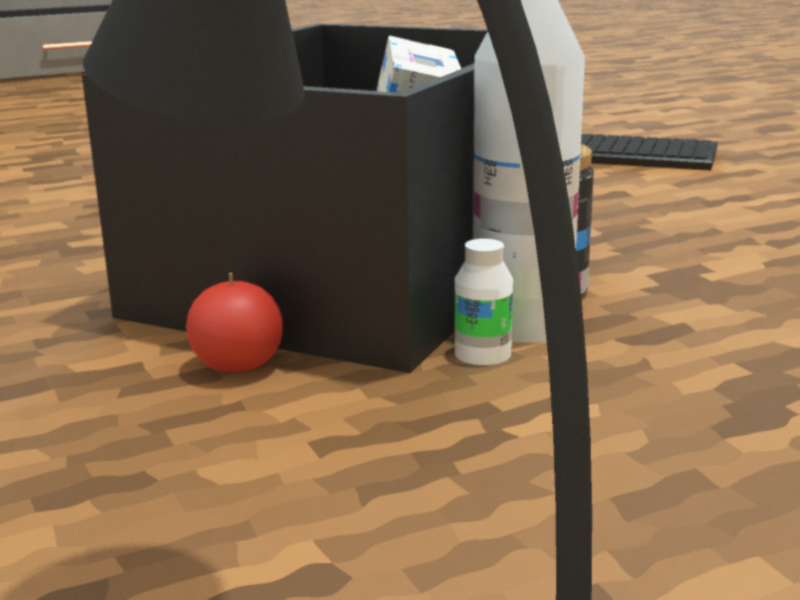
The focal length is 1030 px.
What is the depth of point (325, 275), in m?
0.82
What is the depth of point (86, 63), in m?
0.48
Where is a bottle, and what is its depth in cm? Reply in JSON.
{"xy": [483, 305], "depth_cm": 81.4}
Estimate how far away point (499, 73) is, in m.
0.80
